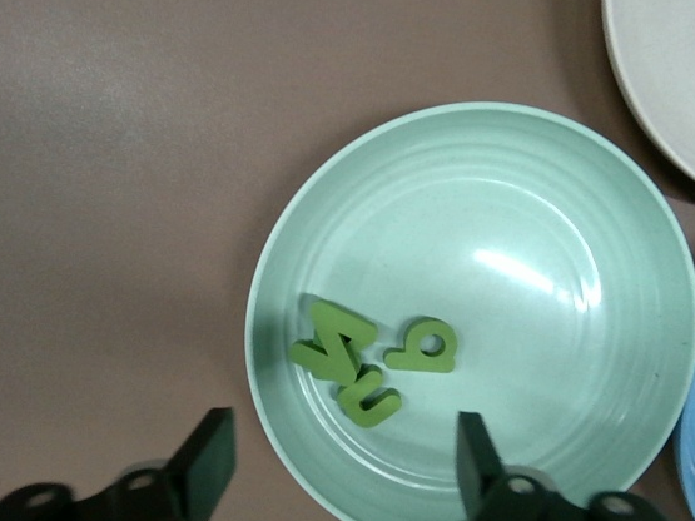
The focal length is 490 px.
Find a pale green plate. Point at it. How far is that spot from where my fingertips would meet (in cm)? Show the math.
Where the fingertips would meet: at (345, 443), depth: about 16.4 cm
Pale green plate: at (574, 206), depth: about 22.1 cm
Forward = object depth - fingertip depth = 22.1 - 16.4 = 5.7 cm
Right of the fingertips: about 10.1 cm
Down from the fingertips: about -8.7 cm
Total distance = sqrt(forward^2 + right^2 + down^2) = sqrt(5.7^2 + 10.1^2 + (-8.7)^2) = 14.5 cm
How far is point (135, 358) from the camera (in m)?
0.221
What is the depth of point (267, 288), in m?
0.202
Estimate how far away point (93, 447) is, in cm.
22.4
